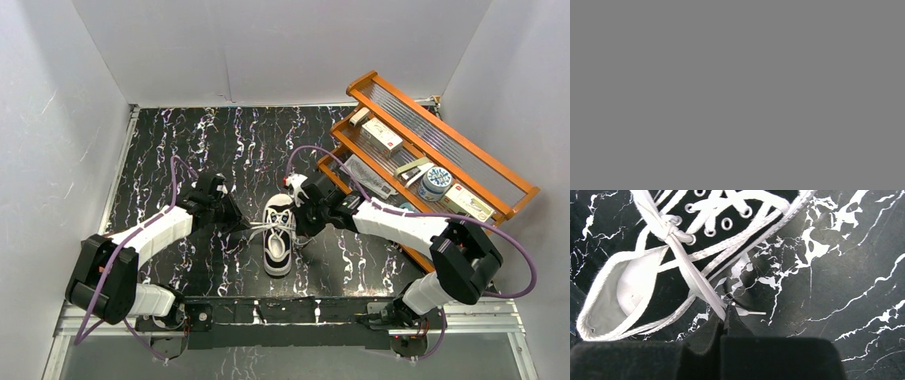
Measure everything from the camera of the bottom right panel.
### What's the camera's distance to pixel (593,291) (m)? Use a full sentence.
Seen from the camera, pixel (593,291) lies at a depth of 0.145 m.

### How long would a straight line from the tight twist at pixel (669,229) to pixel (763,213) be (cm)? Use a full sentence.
The distance from the tight twist at pixel (669,229) to pixel (763,213) is 6.3 cm.

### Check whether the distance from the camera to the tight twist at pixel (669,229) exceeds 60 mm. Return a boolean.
true

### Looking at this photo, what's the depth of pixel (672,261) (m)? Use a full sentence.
Along the camera's viewing axis, pixel (672,261) is 0.141 m out.

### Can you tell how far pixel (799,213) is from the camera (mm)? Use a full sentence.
Looking through the camera, pixel (799,213) is about 167 mm away.

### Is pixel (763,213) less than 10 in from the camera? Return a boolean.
true

